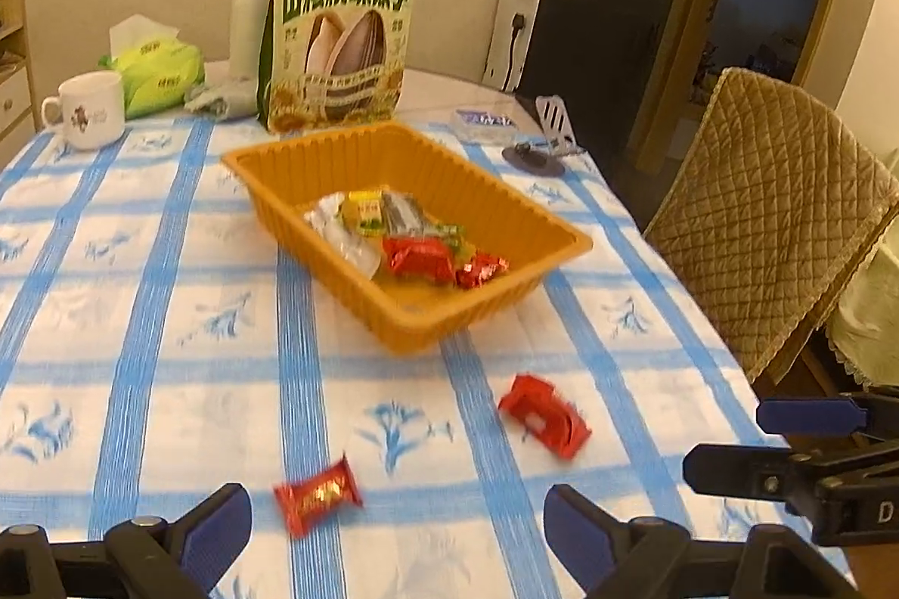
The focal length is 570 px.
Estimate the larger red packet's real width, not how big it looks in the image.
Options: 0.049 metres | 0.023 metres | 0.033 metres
0.033 metres
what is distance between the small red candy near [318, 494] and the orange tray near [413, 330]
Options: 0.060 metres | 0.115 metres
0.115 metres
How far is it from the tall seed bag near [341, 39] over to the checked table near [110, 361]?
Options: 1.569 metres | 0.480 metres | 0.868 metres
0.480 metres
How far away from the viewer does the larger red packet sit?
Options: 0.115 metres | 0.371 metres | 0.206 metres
0.371 metres
